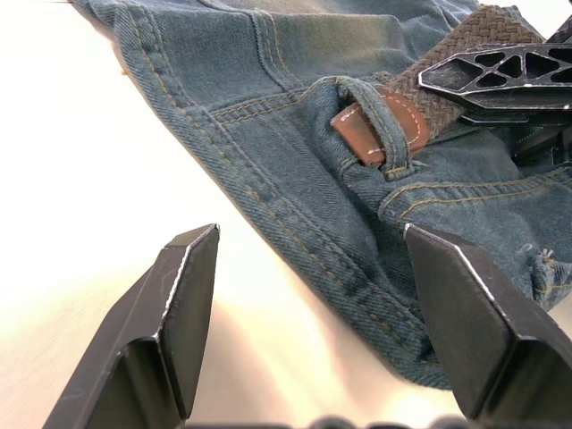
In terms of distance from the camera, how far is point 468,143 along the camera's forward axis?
153 millimetres

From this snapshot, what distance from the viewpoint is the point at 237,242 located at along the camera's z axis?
11.6 centimetres

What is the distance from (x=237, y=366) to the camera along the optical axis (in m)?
0.10

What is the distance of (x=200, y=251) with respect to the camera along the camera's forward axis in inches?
3.20

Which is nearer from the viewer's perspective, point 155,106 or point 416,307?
point 416,307

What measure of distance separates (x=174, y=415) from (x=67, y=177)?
0.271ft

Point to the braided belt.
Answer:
[449,61]

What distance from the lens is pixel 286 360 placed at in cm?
10.1

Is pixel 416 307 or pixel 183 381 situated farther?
pixel 416 307

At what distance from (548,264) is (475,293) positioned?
0.09 m

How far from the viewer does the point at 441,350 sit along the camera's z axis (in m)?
0.08

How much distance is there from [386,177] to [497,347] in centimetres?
7.4

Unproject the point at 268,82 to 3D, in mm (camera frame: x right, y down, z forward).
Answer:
(-8, -61, 162)

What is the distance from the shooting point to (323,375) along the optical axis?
0.335ft

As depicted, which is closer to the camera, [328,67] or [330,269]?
[330,269]

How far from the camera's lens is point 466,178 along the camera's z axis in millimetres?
141

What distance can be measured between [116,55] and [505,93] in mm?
159

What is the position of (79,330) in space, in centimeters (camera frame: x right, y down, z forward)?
(-5.3, 3.0, 9.0)
